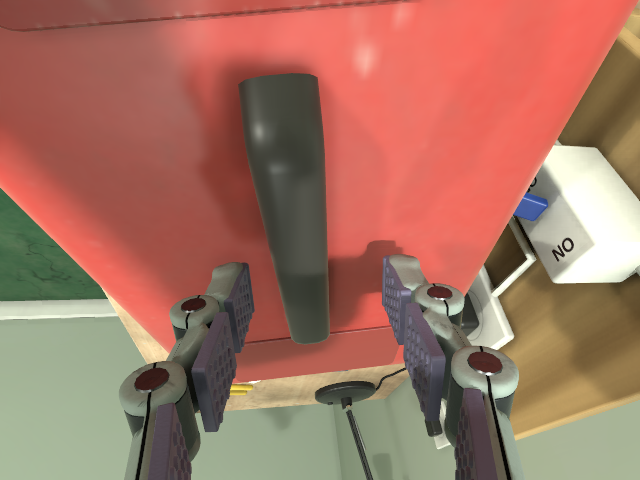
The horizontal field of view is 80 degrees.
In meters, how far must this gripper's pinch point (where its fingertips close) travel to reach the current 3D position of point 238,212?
0.05

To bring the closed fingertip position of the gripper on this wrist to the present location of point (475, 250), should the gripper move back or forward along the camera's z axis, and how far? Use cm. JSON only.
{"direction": "forward", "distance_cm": 5.1}

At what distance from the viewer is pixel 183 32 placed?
9.3 cm

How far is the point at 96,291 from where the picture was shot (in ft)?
6.52

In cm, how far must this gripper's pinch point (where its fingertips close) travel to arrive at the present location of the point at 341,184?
4.6

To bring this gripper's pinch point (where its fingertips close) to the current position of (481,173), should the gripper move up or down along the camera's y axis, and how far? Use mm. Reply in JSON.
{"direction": "up", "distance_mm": 49}

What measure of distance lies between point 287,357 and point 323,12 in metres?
0.23

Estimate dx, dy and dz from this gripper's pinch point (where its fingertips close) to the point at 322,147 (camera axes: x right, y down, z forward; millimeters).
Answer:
(2, -50, -31)

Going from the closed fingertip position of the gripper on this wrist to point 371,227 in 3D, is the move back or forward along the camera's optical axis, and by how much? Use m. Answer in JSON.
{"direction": "forward", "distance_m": 0.027}

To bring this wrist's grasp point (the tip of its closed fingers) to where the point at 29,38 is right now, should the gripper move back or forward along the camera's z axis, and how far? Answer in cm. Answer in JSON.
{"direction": "back", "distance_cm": 4.8}

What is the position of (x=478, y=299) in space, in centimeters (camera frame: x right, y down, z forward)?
(15.2, 5.7, 36.5)

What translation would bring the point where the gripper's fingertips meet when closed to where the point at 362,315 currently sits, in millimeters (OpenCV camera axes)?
(27, 23, 99)

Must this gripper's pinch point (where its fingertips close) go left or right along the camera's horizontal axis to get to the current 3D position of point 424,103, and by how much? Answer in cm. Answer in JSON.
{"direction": "right", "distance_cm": 3.3}

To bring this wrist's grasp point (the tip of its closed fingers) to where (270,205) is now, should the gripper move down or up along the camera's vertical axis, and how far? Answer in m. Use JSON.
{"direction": "up", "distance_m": 0.035}

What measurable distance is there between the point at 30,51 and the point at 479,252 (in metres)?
0.19

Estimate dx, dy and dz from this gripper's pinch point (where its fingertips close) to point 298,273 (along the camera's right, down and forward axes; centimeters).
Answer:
(-0.8, -1.1, 1.4)

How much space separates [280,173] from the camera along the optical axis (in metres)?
0.11

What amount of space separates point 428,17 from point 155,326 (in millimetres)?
202

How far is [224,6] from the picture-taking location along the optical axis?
0.09 m

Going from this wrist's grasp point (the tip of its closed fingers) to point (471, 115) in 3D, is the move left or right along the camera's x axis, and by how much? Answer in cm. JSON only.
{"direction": "right", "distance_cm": 5.0}
